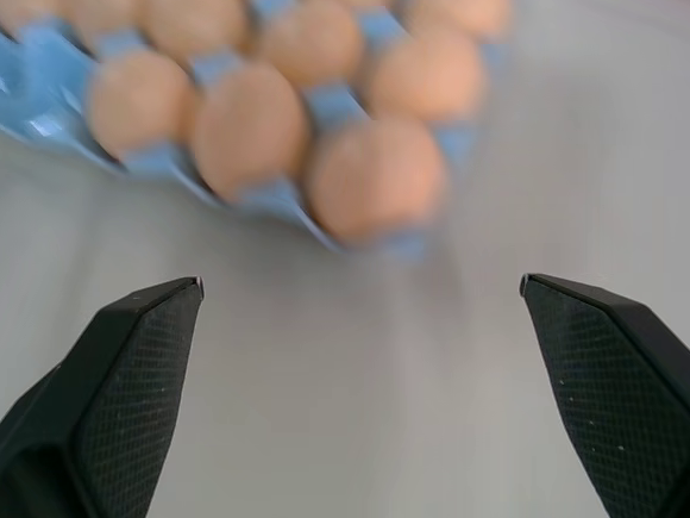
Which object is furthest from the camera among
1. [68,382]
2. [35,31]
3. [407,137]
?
[35,31]

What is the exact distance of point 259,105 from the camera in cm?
16.9

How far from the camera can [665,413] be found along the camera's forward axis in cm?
6.1

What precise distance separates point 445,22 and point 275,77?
0.276 ft

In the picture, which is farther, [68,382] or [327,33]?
[327,33]

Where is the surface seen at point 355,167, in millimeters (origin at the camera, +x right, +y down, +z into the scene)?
(3, -32, 162)

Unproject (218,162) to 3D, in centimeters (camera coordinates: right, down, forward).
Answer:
(-4.7, -3.5, 17.1)

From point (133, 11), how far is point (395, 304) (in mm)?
171

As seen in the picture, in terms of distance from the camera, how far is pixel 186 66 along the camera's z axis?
0.197m

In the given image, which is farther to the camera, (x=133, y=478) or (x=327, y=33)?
(x=327, y=33)

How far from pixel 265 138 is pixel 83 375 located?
12.2 centimetres

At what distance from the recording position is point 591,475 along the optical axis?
77 mm

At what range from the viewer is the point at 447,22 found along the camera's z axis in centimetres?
20.4

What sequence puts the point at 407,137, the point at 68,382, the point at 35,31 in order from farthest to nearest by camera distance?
the point at 35,31 > the point at 407,137 > the point at 68,382

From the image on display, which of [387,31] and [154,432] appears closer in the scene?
[154,432]

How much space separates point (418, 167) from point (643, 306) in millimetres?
100

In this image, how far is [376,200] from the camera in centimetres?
16.0

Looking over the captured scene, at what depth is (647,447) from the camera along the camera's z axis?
6.4cm

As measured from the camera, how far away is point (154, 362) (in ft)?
0.247

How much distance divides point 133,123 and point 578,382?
172 millimetres

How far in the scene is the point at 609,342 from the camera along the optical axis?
7.1cm

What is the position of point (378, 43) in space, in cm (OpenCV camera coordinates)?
(1.4, -9.0, 19.5)

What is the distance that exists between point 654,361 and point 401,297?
4.37 inches
